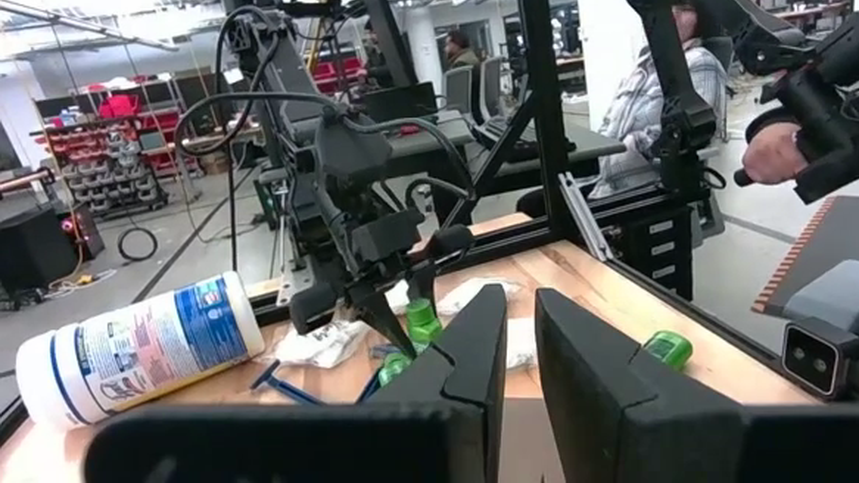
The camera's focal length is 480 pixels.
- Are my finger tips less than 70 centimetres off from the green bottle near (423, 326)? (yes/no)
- Yes
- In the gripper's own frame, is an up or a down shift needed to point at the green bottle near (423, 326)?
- Down
